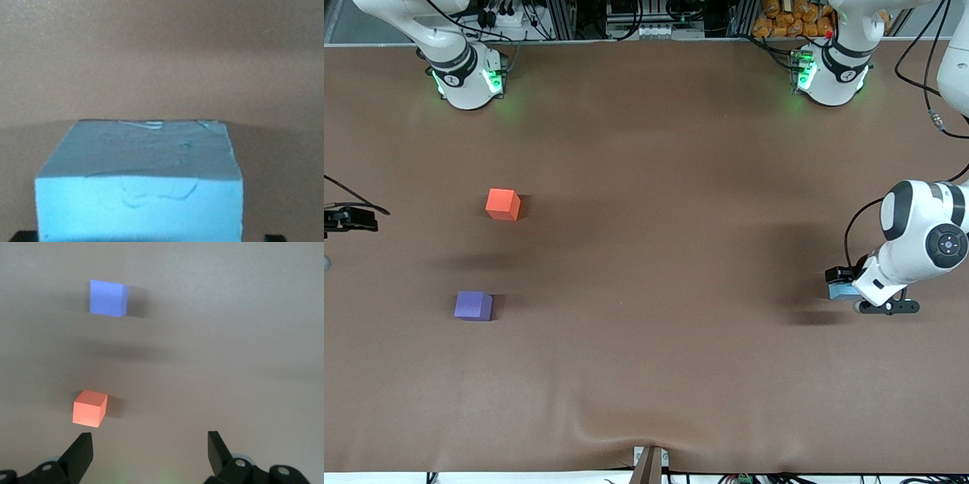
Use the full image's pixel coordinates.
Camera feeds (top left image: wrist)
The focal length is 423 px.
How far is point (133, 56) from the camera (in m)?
0.163
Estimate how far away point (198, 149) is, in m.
0.139
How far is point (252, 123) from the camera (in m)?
0.171
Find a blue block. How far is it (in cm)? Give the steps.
Position in the image: (139, 240)
Endpoints: (39, 233), (241, 233)
Apparent size = 241 − 39 = 202 px
Real size ≈ 5.7 cm
Depth = focal length × real size ÷ apparent size = 423 × 5.7 ÷ 202 = 11.9 cm
